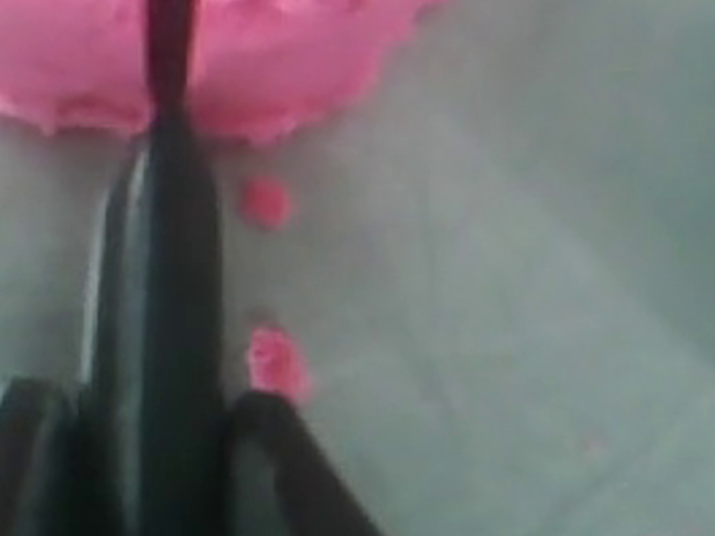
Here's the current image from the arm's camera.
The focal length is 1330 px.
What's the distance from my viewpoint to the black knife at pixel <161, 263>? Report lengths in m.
0.117
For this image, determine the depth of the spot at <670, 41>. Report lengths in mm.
143
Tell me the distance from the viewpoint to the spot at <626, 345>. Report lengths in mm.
139
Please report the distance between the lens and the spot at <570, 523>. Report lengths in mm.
135
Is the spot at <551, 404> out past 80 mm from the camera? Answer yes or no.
Yes.
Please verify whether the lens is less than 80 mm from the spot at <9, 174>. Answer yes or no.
No.
